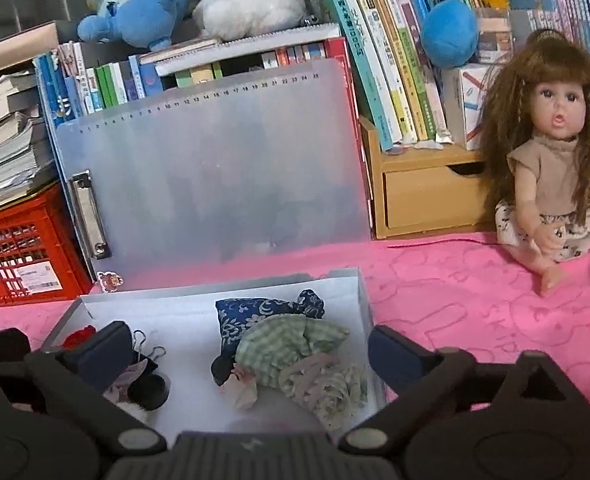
> How far off is the spot at pixel x=472, y=337 from whoever took this picture? Tell me briefly.
Approximately 30.0 centimetres.
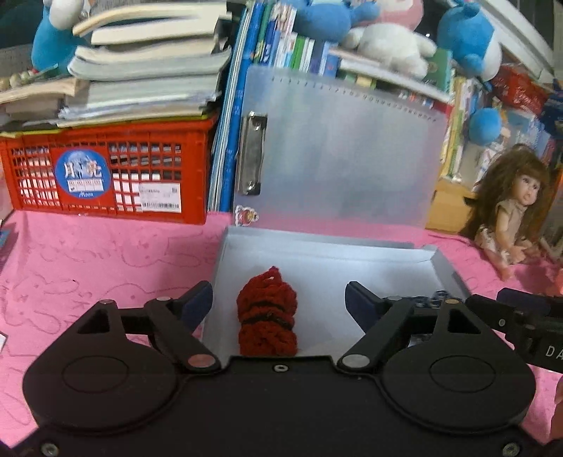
> How far off is the spot at pixel x=399, y=120 from whoever took this picture? Tell me briefly.
Approximately 33.3 centimetres.
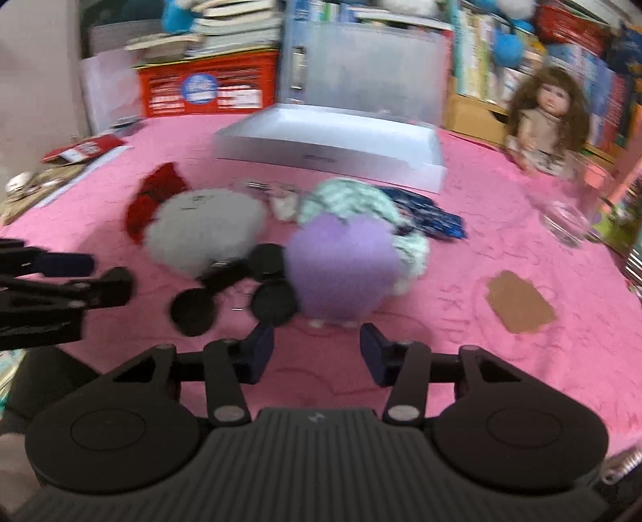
> How far off is the spot at pixel x=504, y=325 from whoever took this picture? Tell me briefly.
Approximately 18.5 centimetres.
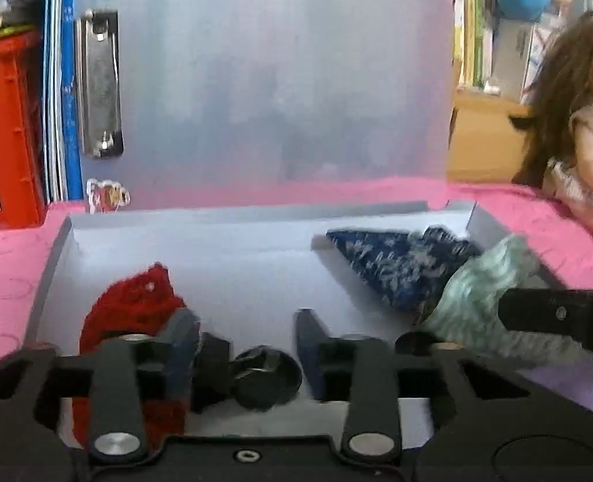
> How far off is the spot at pixel x=131, y=171 from whoever took this picture? Tell me briefly.
Approximately 28.7 centimetres.
